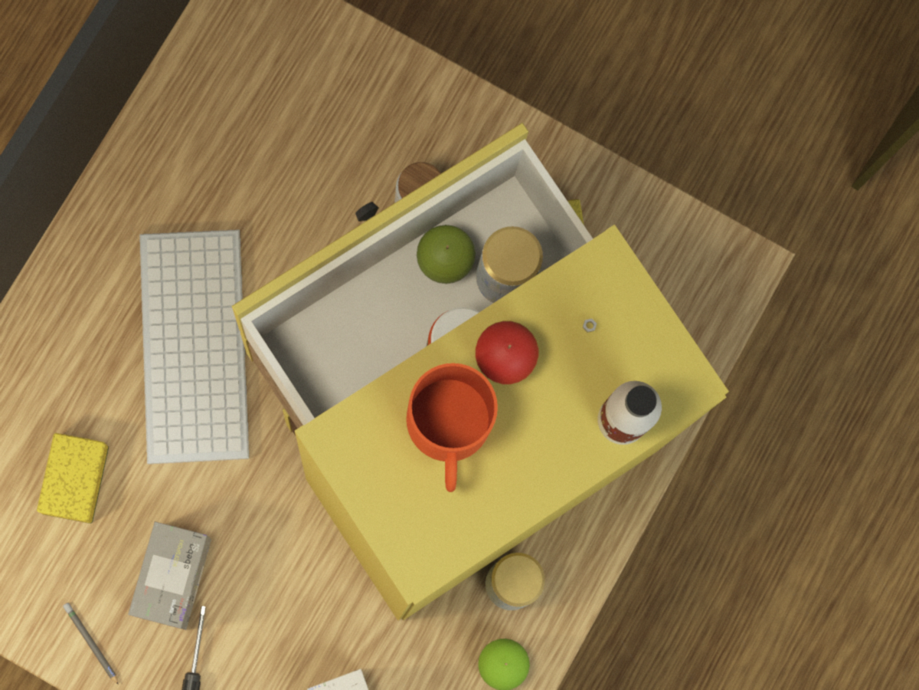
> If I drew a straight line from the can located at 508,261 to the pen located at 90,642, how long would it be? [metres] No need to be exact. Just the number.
0.8
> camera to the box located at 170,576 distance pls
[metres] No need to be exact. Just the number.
2.4
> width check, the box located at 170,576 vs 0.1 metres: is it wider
no
